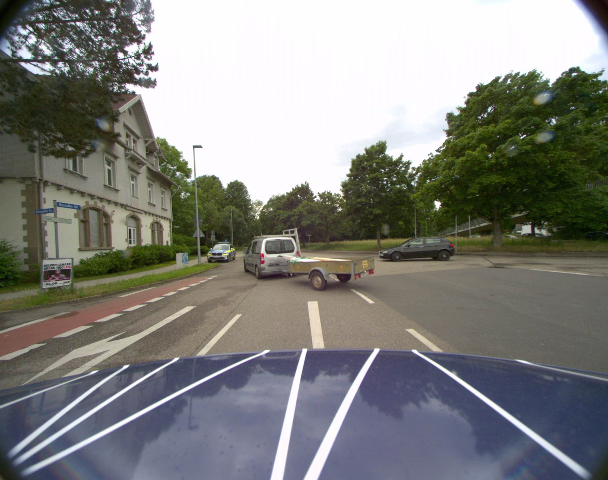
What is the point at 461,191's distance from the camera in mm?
16366

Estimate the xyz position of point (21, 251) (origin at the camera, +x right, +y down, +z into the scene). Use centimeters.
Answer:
(-1277, 41, 960)

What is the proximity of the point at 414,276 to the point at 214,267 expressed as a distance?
1258cm

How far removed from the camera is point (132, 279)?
10.9 m

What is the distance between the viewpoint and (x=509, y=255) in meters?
15.9

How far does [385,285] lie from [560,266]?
367 inches

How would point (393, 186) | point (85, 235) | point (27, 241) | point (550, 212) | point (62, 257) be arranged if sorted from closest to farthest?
point (27, 241) → point (62, 257) → point (85, 235) → point (550, 212) → point (393, 186)

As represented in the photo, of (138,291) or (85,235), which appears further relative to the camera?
(85,235)

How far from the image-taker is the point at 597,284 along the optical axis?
6232 millimetres

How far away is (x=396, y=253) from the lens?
1299 cm

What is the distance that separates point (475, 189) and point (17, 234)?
25356mm

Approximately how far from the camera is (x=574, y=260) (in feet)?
39.8

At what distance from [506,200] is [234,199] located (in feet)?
190

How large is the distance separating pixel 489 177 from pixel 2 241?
2640 centimetres

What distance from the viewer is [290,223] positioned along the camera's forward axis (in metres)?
42.1

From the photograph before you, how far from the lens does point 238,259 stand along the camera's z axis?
2430cm

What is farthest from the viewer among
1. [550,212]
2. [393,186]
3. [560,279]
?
[393,186]

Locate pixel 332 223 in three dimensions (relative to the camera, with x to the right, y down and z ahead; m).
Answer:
(4.52, -3.17, 35.48)

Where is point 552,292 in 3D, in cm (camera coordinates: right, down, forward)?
(654, 133, 565)

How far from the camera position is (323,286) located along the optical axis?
20.2 feet

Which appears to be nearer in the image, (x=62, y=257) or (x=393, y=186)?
(x=62, y=257)

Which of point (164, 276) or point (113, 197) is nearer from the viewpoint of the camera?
point (164, 276)

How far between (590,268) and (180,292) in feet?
53.1
